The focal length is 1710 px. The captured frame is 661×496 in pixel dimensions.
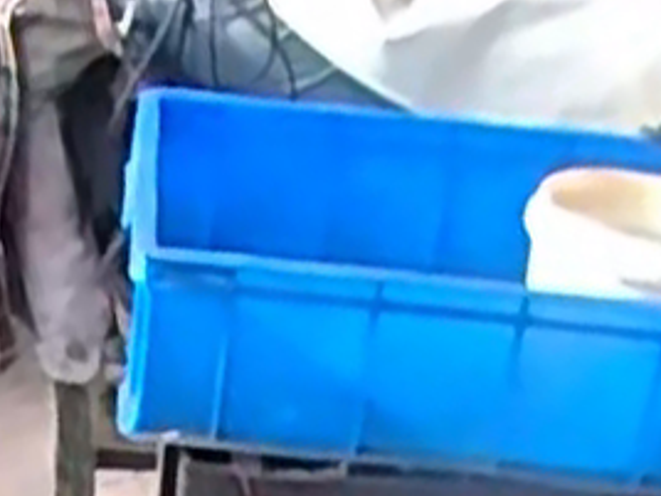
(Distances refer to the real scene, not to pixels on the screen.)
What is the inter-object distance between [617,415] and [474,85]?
43.9 centimetres

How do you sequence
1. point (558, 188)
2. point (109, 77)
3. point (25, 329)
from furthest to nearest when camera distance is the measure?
point (25, 329) → point (109, 77) → point (558, 188)

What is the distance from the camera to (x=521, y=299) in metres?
1.173

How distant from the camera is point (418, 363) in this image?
118.3 centimetres

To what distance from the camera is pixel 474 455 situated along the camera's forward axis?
121.9cm

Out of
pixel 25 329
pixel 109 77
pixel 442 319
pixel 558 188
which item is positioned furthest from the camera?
pixel 25 329

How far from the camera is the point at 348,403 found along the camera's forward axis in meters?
1.194

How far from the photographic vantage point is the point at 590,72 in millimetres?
1573

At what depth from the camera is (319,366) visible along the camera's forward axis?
46.29 inches

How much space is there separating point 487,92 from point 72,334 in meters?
0.470

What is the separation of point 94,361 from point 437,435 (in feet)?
1.890

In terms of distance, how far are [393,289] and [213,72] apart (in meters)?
0.534

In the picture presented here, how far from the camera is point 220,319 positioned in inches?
45.90

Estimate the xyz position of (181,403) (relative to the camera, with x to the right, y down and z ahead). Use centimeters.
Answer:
(-10.3, 10.7, 118.7)

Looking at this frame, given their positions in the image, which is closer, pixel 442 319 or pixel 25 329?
pixel 442 319

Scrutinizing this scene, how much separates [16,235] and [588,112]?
55.0cm

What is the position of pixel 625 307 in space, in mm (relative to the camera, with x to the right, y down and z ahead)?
(191, 38, 1176)

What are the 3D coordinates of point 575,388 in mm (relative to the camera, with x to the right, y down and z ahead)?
(161, 93, 1196)

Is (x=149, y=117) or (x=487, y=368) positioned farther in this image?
(x=149, y=117)

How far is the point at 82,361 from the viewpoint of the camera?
66.94 inches

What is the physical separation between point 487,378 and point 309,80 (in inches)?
21.58

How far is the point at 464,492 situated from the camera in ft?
4.130

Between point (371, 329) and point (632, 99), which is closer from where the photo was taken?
point (371, 329)
